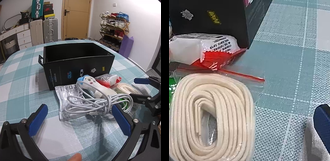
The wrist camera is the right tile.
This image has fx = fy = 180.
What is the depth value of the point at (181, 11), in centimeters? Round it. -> 17 centimeters
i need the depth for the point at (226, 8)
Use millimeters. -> 149 millimeters
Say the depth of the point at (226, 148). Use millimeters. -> 101 millimeters
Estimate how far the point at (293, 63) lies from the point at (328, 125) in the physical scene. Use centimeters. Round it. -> 8 centimeters
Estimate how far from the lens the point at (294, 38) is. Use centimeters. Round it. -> 19 centimeters
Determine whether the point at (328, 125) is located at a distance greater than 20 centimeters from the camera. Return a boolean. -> False
